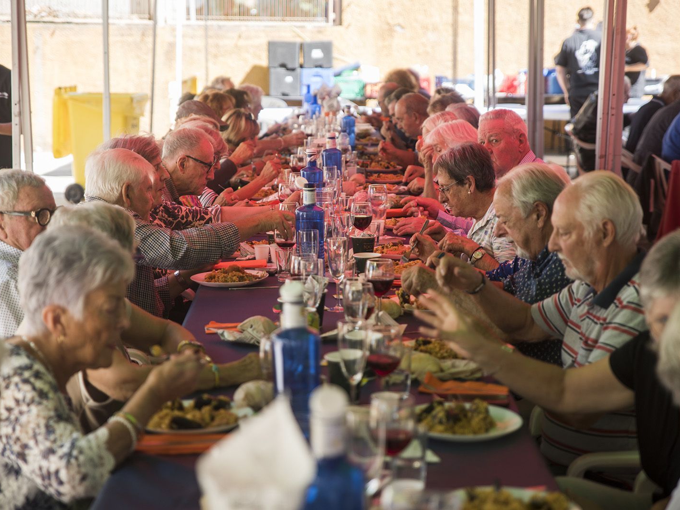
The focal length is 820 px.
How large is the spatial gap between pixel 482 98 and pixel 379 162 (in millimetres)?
5826

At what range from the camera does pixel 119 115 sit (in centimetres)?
1044

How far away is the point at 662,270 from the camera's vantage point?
67.1 inches

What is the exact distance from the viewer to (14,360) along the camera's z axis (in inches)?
63.9

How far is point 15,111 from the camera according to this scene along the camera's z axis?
4764 millimetres

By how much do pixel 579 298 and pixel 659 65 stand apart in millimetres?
16834

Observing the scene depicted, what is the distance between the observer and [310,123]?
27.8 ft

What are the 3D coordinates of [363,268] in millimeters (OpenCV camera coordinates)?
(86, 51, 3032)

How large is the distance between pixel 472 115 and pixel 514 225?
3.33 metres

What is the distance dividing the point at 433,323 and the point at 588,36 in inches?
381

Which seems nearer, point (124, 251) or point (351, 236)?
point (124, 251)

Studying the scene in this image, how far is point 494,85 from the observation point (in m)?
9.72

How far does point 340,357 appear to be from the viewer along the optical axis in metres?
1.75

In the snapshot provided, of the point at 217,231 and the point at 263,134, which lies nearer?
the point at 217,231

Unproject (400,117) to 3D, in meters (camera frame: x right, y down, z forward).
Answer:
(0.56, -1.27, 7.54)

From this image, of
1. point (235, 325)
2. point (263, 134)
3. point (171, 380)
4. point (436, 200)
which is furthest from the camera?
point (263, 134)

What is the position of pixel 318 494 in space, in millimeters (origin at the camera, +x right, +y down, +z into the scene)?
(-27, 302, 1025)

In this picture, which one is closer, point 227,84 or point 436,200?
point 436,200

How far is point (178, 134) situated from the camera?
425cm

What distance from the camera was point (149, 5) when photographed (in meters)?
17.7

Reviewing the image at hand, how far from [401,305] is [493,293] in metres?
0.30

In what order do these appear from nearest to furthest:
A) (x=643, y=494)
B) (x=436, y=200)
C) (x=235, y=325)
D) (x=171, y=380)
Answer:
1. (x=171, y=380)
2. (x=643, y=494)
3. (x=235, y=325)
4. (x=436, y=200)

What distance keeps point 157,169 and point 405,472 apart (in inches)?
110
